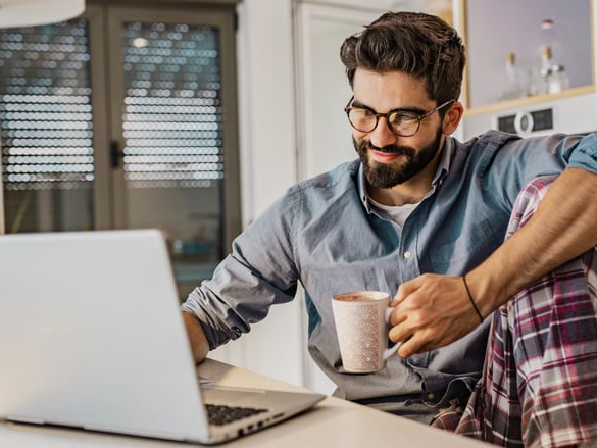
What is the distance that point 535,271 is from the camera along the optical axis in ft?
3.74

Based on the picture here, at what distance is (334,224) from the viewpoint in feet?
4.97

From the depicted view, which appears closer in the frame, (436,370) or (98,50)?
(436,370)

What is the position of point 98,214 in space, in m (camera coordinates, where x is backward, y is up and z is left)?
(-3.62, 0.04, 0.89)

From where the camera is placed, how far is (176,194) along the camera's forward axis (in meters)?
3.87

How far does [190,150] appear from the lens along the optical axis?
3.85m

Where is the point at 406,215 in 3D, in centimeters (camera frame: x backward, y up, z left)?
(-150, 2, -20)

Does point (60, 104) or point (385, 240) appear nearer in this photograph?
point (385, 240)

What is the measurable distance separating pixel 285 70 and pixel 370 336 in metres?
2.77

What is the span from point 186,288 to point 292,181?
27.3 inches

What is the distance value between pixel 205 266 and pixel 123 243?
10.1 feet

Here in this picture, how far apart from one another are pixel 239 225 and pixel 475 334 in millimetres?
2550

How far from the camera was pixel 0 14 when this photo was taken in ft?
7.81

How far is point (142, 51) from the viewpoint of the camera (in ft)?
12.3

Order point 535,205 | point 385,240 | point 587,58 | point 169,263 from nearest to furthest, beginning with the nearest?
point 169,263 → point 535,205 → point 385,240 → point 587,58

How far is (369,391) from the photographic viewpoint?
1.44 m

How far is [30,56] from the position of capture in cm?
364

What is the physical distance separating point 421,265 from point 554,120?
1.05 m

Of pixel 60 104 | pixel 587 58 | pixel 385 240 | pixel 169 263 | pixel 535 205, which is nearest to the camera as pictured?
pixel 169 263

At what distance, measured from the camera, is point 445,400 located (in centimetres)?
135

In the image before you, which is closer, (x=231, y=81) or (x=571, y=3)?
(x=571, y=3)

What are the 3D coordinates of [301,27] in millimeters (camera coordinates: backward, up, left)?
(-3644, 881, -14)

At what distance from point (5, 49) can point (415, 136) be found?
269 cm
